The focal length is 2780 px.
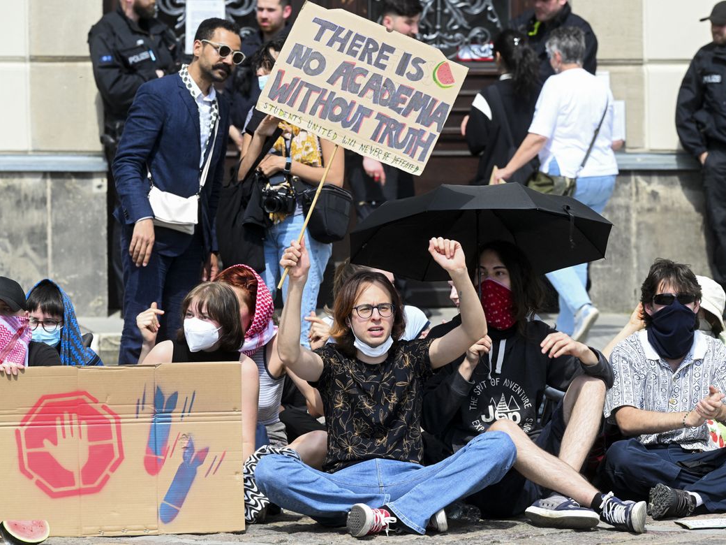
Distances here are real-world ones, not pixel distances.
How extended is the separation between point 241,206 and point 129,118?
4.09 ft

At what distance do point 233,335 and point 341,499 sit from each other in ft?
4.33

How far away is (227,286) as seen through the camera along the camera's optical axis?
459 inches

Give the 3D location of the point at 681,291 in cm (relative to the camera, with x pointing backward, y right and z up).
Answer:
(-1147, 132, -8)

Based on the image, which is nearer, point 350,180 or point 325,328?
point 325,328

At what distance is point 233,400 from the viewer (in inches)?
417

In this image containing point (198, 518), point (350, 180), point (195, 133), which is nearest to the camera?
point (198, 518)

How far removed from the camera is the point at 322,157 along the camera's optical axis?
15.2 m

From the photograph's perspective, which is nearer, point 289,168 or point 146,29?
point 289,168

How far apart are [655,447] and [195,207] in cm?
331

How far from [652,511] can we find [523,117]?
7715mm

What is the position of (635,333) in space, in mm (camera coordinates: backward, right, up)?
(-11734, 1153, -258)

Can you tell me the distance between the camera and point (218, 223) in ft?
48.8

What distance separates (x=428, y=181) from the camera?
21341 millimetres

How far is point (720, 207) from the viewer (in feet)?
67.9

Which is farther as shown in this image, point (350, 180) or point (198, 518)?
point (350, 180)

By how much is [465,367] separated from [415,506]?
758 millimetres

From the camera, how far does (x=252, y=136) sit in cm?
1461

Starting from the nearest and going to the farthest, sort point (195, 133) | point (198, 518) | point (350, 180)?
1. point (198, 518)
2. point (195, 133)
3. point (350, 180)

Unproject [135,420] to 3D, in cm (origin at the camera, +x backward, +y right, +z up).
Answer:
(-1049, -86, -56)

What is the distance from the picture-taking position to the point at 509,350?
11.4 m

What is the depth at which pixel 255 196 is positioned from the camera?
14700mm

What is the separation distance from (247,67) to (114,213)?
355cm
